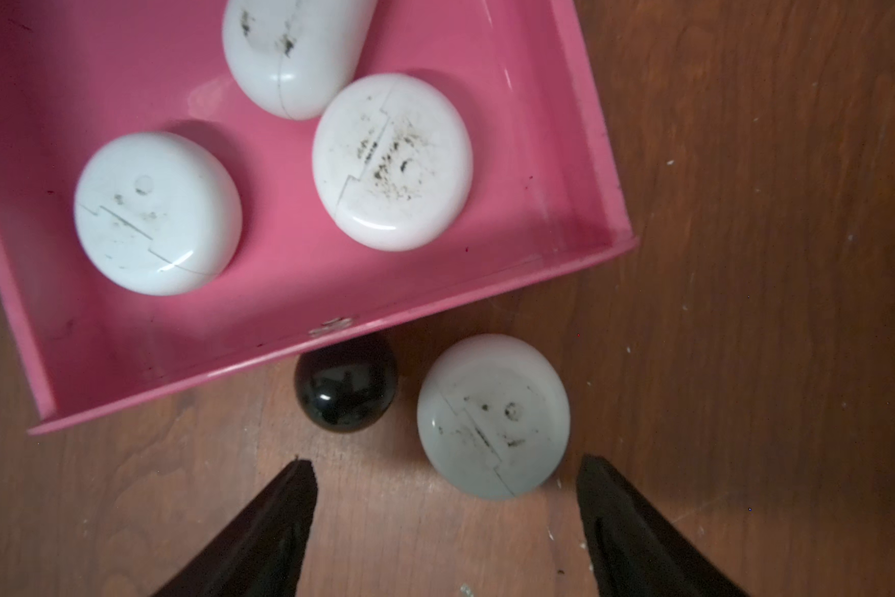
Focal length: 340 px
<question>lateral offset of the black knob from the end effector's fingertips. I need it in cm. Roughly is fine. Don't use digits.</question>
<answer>left three centimetres</answer>
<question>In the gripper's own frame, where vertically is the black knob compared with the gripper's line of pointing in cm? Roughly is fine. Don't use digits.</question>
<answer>up two centimetres</answer>
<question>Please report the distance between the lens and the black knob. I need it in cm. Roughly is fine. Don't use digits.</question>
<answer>ten centimetres</answer>
